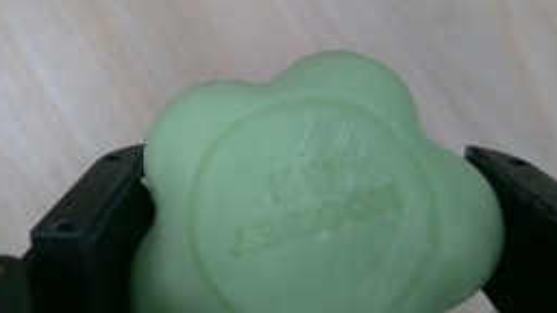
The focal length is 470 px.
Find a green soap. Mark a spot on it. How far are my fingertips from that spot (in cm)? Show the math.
Where the fingertips would meet: at (297, 175), depth ≈ 11.2 cm
Green soap: at (323, 240), depth ≈ 6.7 cm
Ahead = object depth - fingertip depth = 6.7 - 11.2 = -4.5 cm
Right of the fingertips ≈ 0.0 cm
Down from the fingertips ≈ 0.6 cm
Distance = √(ahead² + right² + down²) = √((-4.5)² + 0.0² + 0.6²) = 4.5 cm
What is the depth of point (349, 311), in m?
0.066
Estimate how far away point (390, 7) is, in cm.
16.3
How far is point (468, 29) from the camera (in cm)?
16.3
